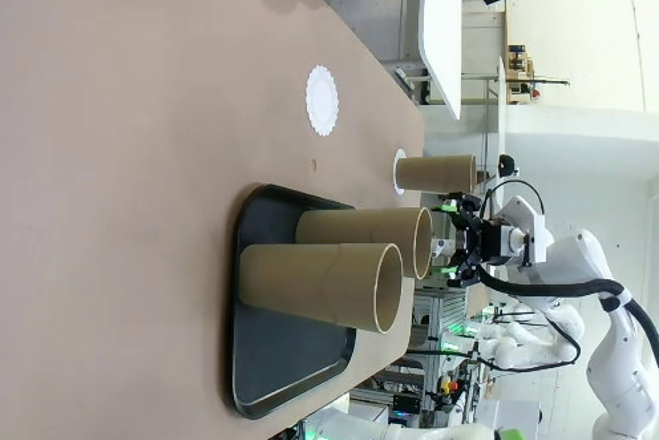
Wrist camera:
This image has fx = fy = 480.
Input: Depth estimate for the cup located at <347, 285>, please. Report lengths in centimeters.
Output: 42.7
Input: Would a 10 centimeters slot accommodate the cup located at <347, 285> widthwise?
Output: yes
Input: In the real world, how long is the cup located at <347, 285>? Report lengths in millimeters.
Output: 168
